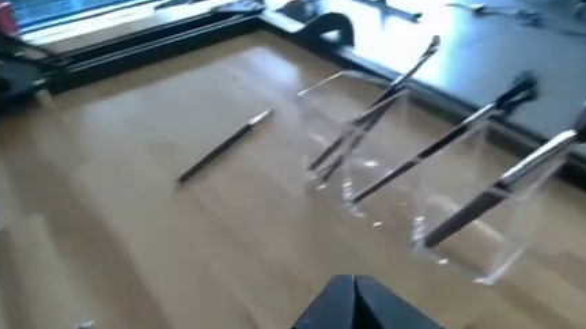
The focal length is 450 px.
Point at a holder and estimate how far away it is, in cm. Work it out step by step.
Position in the image: (481, 249)
Opposite edges: (421, 177), (537, 225)
Apparent size = √((537 - 421)² + (225 - 177)²) = 126 px
True size ≈ 9.8 cm
Depth = focal length × true size / apparent size = 450 × 9.8 / 126 = 35.0 cm
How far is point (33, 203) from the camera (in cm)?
38.0
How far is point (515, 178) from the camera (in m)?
0.273
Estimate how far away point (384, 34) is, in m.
2.784
